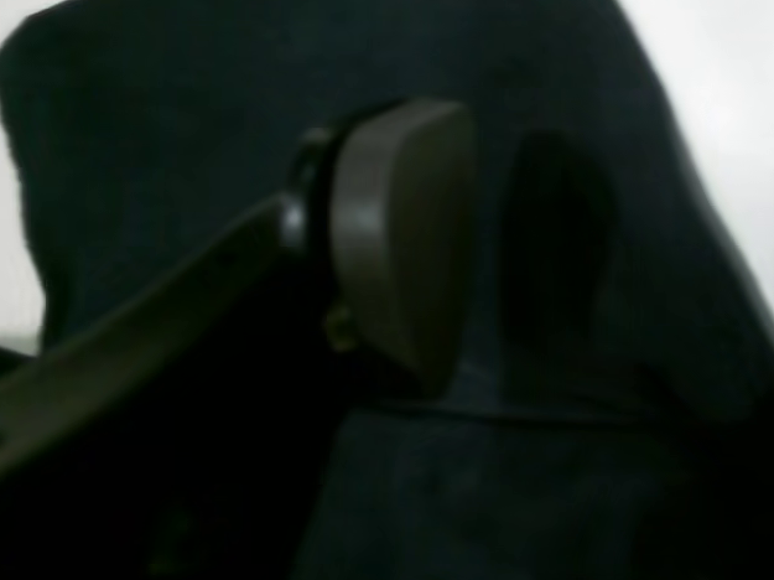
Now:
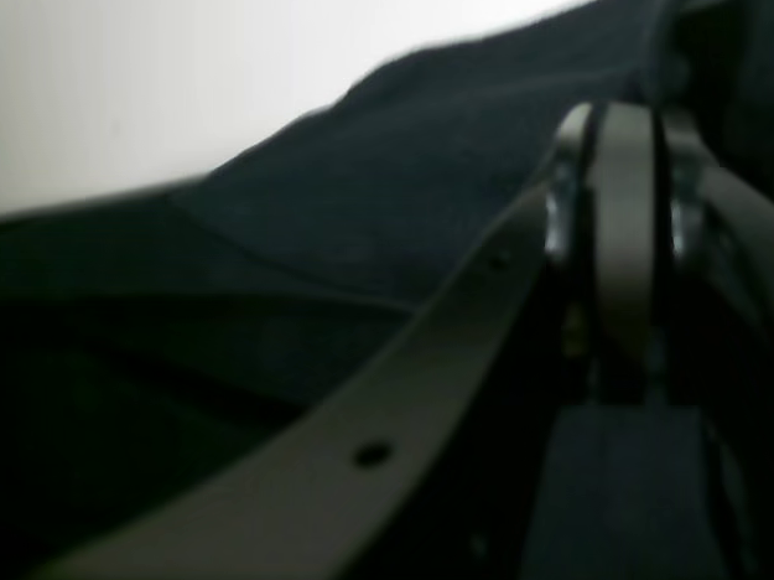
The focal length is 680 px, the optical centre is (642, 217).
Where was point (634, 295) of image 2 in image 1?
moved
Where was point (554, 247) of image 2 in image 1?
on the gripper
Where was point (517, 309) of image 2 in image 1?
on the gripper
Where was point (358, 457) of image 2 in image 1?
on the gripper
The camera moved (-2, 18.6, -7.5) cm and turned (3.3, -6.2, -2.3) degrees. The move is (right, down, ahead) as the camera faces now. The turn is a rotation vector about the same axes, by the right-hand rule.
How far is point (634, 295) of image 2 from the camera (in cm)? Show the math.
Match in image 1: it moved, so can't triangulate
Estimated depth ≈ 9.6 cm
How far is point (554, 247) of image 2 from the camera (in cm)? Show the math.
Match in image 1: it moves with the camera, so can't triangulate
Estimated depth ≈ 9.0 cm
